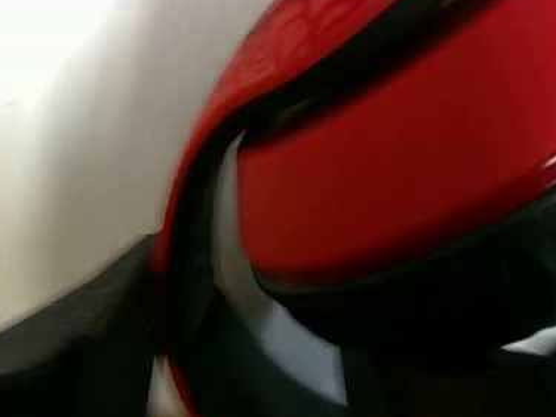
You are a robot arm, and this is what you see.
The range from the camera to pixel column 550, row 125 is 63 mm.
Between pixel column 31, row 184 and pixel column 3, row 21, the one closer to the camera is pixel column 3, row 21.
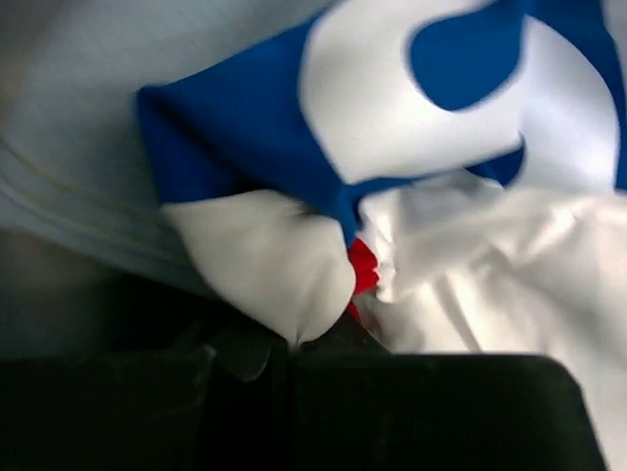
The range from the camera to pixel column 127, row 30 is 132 mm.
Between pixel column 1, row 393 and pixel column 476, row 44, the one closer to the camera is pixel column 1, row 393.
